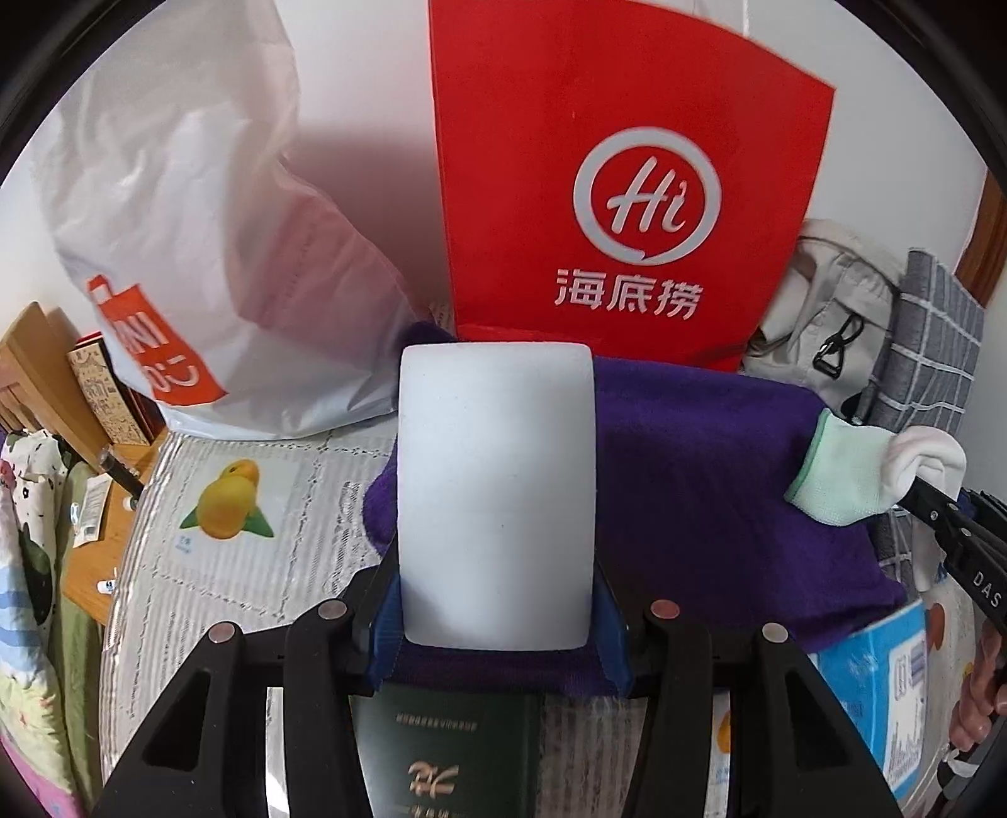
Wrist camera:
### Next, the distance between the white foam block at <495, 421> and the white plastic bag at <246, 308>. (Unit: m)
~0.130 metres

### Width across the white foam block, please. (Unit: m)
Looks like 0.049 metres.

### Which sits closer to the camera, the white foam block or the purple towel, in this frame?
Looks like the white foam block.

